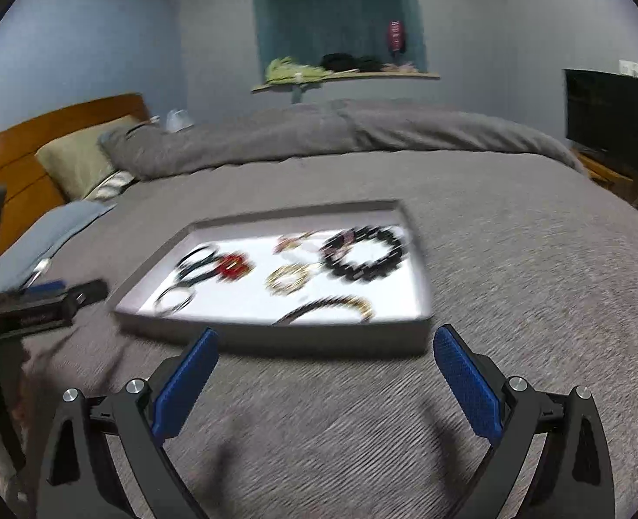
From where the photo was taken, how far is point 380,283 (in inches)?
9.01

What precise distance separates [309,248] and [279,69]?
7.407ft

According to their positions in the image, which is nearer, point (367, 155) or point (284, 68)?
point (367, 155)

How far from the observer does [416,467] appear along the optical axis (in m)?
0.096

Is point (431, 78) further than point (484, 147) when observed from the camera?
Yes

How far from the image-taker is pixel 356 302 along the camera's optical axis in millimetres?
212

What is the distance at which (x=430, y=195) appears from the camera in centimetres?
38.6

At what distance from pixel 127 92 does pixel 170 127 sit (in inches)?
20.40

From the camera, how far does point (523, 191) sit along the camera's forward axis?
0.361 m

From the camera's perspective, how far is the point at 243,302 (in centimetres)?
23.9

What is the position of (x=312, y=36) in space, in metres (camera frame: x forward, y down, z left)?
(2.042, -2.272, 0.080)

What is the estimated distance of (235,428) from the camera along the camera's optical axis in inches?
5.10

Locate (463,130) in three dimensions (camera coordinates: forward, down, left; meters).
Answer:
(0.621, -0.367, -0.410)

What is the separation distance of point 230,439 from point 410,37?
278.3 cm

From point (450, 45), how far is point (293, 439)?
8.558 feet

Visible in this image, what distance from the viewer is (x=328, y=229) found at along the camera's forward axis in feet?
1.068
